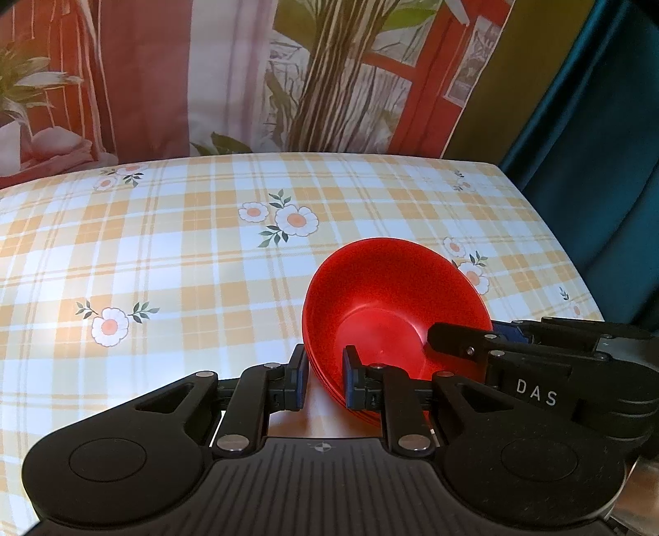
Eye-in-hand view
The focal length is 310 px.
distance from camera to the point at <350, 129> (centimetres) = 38.0
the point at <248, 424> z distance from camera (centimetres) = 6.6
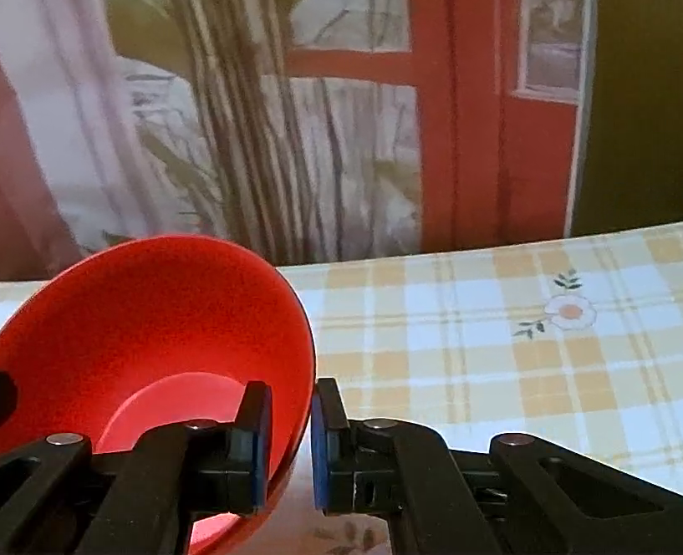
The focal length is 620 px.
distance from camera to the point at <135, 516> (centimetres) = 6.8
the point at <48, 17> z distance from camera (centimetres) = 35.5
